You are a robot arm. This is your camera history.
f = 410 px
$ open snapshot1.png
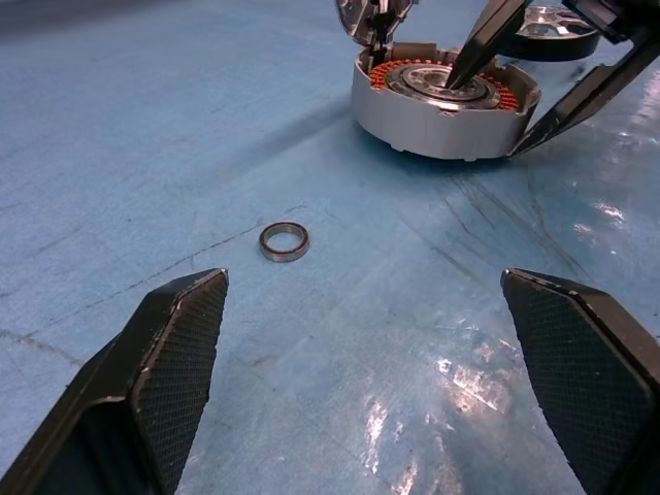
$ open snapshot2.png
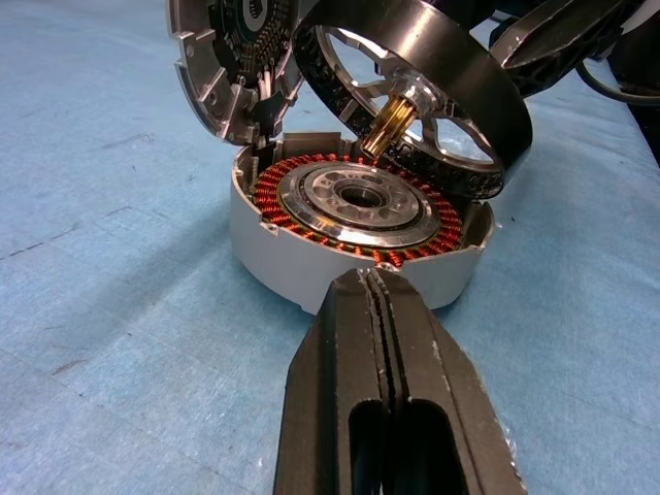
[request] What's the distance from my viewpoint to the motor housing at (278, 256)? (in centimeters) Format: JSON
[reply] {"result_cm": 12.3}
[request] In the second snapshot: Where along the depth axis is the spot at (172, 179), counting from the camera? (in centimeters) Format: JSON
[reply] {"result_cm": 19.2}
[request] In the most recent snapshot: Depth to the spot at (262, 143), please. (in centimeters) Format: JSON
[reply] {"result_cm": 15.9}
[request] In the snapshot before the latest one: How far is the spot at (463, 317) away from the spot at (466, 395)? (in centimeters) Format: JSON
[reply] {"result_cm": 2.9}
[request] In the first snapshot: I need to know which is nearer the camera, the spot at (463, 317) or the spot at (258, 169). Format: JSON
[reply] {"result": "spot at (463, 317)"}
